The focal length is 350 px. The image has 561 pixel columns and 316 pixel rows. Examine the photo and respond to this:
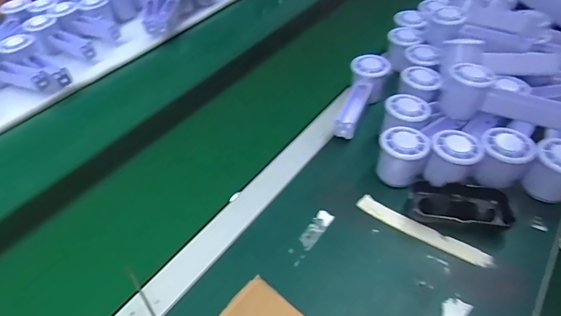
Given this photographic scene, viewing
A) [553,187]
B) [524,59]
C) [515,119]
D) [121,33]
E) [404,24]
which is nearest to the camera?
[553,187]

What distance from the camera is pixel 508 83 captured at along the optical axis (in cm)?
49.2

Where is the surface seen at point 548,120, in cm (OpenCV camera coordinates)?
(33.9, -4.8, 44.8)

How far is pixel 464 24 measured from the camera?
0.558m

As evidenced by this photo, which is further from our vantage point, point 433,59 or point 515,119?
point 433,59

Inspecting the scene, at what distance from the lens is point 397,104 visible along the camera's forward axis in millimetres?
472

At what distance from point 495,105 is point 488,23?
0.584 ft

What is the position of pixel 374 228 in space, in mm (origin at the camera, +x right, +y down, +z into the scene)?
(112, 84, 422)

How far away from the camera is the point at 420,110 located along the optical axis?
47.1 cm

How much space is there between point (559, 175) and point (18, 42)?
842mm

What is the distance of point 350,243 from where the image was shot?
41.1 cm

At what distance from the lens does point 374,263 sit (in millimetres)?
394

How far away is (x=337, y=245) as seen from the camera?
410 millimetres

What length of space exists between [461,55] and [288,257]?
372 mm

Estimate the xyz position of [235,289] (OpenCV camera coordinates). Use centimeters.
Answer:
(-4.8, 14.2, 38.4)

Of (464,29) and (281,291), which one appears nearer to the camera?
(281,291)

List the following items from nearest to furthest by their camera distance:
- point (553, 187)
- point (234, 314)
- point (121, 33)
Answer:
point (234, 314) → point (553, 187) → point (121, 33)

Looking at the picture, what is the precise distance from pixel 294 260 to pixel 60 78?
513mm

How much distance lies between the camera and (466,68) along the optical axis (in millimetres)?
470

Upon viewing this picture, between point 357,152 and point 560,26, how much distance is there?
0.412m

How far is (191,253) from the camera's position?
39.3 cm

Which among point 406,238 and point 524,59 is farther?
point 524,59

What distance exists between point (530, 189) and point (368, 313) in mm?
249
